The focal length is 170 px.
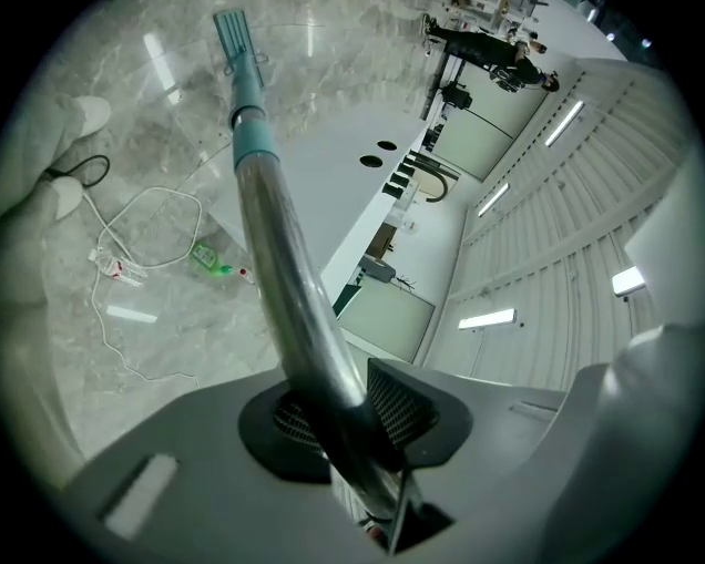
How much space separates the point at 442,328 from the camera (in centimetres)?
374.7

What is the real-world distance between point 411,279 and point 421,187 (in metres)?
3.406

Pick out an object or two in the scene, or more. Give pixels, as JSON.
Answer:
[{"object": "metal pole", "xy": [289, 275]}]

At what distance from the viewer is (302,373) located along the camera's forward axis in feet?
0.247

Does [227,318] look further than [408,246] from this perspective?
No

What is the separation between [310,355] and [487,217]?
5657mm

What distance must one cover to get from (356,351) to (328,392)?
383.2 cm

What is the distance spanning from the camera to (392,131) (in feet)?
2.609

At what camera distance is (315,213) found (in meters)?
0.546

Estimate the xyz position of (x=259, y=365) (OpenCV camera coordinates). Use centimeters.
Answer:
(-120.2, 108.5, 188.6)

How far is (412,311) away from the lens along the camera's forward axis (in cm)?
396.0

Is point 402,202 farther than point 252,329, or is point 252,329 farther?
point 402,202

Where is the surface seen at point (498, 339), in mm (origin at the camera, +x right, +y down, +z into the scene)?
(2311, 922, 2082)

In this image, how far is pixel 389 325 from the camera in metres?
3.832

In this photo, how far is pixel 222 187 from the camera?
52.6cm

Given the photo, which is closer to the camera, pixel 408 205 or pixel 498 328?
pixel 498 328

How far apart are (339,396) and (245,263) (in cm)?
106.7

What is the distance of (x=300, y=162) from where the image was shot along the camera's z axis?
631 millimetres
